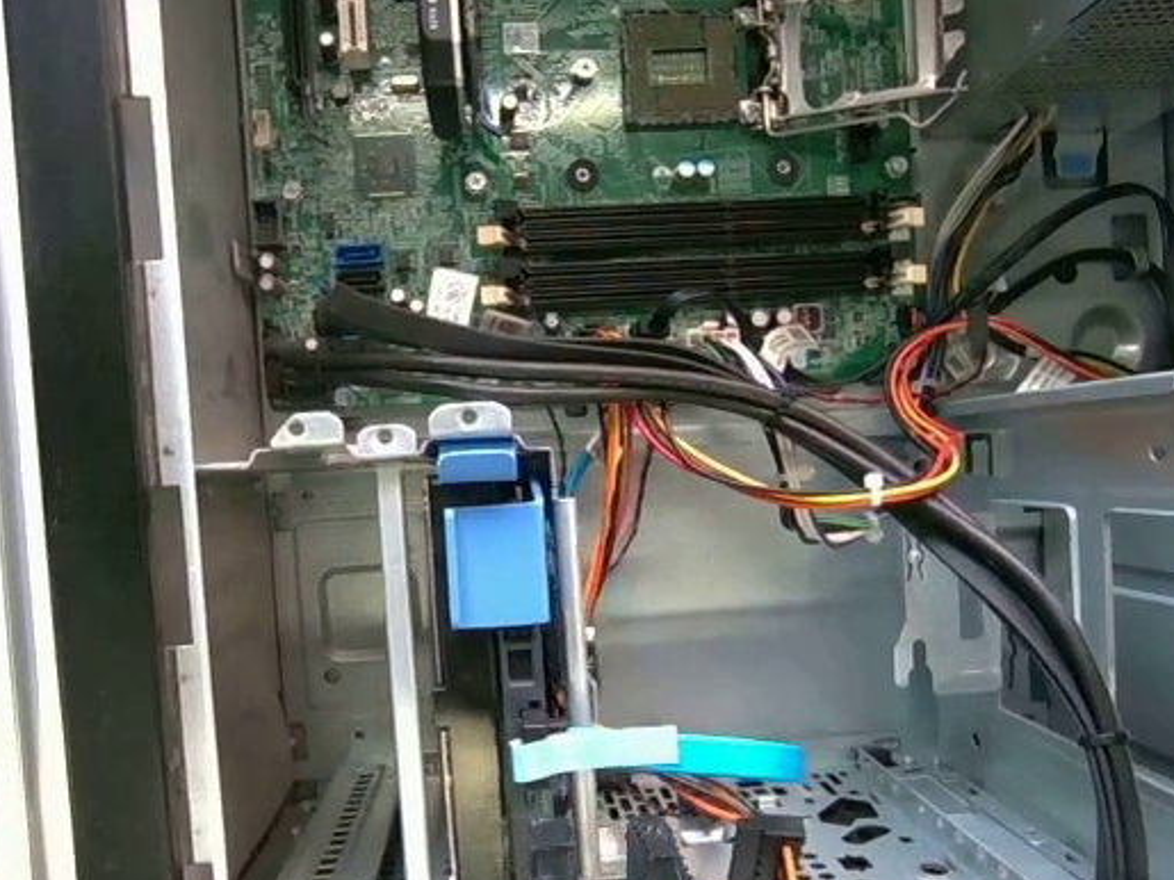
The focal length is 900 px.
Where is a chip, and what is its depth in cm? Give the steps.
Location: (384, 160)
Endpoints: (354, 166), (416, 166)
Size in pixels = 416 − 354 = 62 px
True size ≈ 2.2 cm
Distance = focal length × true size ÷ size in pixels = 900 × 2.2 ÷ 62 = 31.9 cm
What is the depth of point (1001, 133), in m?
0.34
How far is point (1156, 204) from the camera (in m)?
0.34
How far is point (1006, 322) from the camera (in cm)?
30.1
